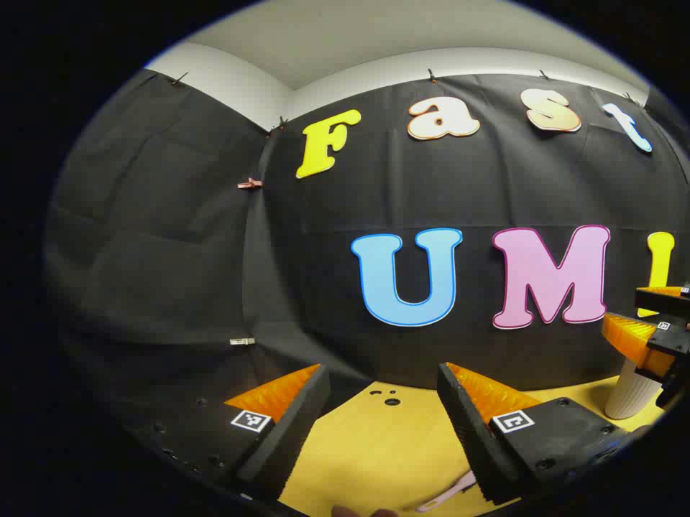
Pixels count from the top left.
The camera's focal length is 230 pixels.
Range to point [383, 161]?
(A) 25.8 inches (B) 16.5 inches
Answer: A
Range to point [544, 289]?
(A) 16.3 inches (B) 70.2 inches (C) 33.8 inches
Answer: A
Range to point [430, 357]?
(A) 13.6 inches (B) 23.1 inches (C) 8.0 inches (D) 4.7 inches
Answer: B
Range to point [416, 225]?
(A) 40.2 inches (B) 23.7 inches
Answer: B
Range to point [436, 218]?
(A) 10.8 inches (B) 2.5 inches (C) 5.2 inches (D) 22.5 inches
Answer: D
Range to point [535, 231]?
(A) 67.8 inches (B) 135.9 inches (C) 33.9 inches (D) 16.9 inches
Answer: D
